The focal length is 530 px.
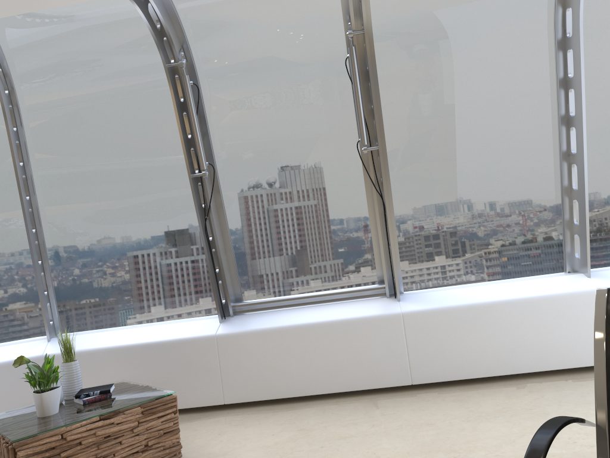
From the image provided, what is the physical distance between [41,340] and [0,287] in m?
0.60

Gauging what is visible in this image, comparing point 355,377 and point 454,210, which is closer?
point 355,377

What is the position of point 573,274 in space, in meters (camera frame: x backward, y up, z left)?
(-4.39, -0.38, -2.23)

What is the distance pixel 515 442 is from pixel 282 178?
2668 mm

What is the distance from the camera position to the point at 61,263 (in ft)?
16.1

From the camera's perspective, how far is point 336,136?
4437 millimetres

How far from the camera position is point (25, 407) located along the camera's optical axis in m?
3.56

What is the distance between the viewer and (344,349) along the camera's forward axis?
4.26 metres

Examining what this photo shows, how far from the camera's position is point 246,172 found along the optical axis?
4.56 m

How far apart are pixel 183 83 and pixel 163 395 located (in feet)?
7.59

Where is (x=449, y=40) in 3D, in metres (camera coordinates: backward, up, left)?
(-4.19, 1.49, -1.15)

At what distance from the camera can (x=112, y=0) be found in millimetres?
3876

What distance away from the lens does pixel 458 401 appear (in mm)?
3797

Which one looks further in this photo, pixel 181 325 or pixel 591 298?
pixel 181 325

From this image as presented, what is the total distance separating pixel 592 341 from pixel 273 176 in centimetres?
285

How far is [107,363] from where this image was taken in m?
4.48

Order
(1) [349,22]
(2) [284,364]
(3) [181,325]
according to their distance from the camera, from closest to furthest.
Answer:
1. (1) [349,22]
2. (2) [284,364]
3. (3) [181,325]

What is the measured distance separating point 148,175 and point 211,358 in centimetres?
167

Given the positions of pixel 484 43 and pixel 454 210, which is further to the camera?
pixel 454 210

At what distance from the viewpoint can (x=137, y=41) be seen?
166 inches

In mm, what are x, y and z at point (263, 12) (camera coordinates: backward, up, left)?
(-4066, 1667, 319)

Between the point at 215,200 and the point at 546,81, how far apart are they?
9.46 feet

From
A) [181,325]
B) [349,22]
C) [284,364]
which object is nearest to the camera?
[349,22]
